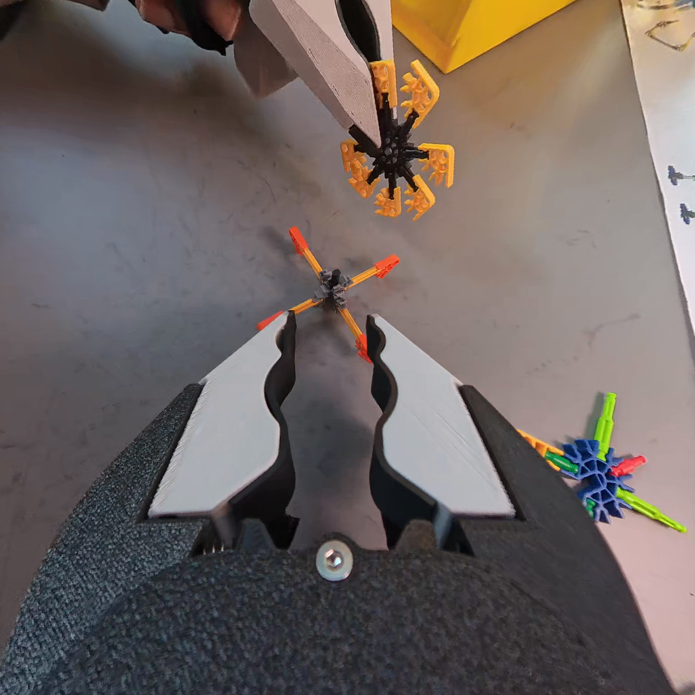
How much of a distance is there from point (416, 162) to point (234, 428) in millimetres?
199

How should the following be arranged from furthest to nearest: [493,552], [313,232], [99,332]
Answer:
[313,232] > [99,332] > [493,552]

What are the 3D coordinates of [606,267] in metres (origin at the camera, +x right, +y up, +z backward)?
(0.156, 0.048, -0.207)

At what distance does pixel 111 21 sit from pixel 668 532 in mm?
430

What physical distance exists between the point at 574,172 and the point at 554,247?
64 mm

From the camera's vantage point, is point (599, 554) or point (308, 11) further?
point (308, 11)

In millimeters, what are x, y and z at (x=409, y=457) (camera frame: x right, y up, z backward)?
(14, -25, -74)

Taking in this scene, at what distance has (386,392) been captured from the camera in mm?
100

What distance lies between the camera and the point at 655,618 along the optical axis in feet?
0.501

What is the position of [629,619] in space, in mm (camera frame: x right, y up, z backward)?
(42, -41, -50)

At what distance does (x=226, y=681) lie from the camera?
0.127 ft

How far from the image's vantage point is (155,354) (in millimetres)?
151

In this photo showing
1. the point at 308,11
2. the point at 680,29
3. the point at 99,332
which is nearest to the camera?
the point at 308,11

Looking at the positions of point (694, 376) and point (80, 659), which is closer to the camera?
point (80, 659)

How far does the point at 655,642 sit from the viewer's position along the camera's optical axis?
15.0cm

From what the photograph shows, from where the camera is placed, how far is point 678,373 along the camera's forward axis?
19.3 cm

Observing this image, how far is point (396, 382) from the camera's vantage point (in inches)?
3.81

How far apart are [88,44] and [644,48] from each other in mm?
404

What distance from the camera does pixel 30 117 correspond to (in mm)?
176

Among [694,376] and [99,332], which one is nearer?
[99,332]

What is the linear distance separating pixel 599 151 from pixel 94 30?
0.340 metres

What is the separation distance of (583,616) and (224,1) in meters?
0.193

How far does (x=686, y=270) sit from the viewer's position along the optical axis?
0.701ft
